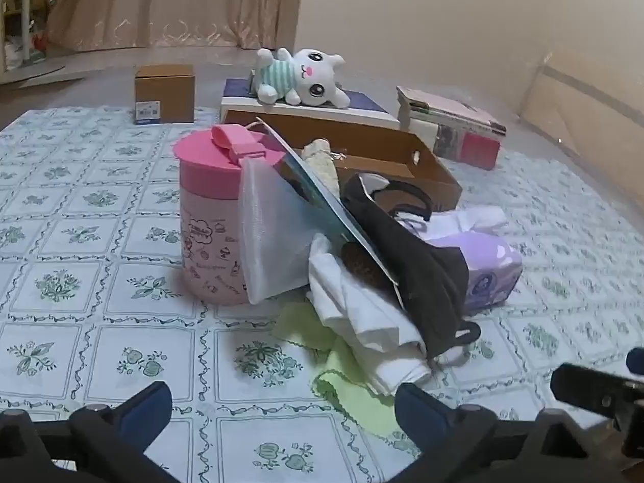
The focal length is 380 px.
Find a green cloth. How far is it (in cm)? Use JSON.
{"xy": [340, 380], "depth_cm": 28.1}
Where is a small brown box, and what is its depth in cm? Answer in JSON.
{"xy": [165, 87], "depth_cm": 64.0}
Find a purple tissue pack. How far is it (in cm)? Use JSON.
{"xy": [493, 262], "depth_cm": 33.1}
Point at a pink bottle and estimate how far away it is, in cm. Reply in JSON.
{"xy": [210, 156], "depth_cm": 26.8}
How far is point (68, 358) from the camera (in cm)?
26.9
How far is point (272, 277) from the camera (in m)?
0.258
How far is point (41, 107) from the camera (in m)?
0.751
